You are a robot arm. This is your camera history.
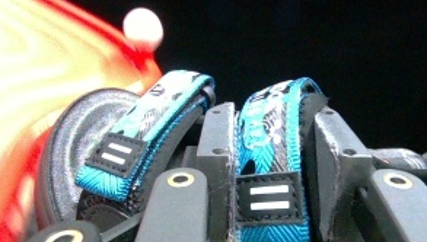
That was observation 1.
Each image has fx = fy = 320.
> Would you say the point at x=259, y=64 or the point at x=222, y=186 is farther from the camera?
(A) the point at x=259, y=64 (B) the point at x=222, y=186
A
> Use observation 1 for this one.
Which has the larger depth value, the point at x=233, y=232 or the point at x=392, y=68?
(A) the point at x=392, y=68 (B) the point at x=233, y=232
A
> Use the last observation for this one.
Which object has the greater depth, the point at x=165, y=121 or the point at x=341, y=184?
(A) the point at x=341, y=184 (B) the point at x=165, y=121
B
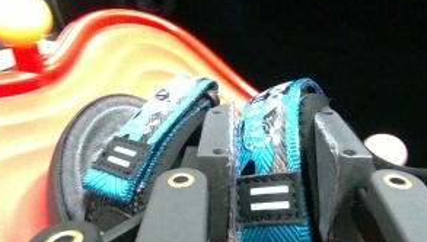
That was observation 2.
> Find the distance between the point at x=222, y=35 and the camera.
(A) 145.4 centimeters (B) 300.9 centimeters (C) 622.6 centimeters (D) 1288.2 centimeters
A
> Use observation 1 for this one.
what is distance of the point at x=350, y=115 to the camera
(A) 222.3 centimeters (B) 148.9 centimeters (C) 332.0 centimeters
B
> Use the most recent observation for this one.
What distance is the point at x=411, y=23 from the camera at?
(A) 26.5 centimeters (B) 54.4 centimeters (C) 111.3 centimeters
C
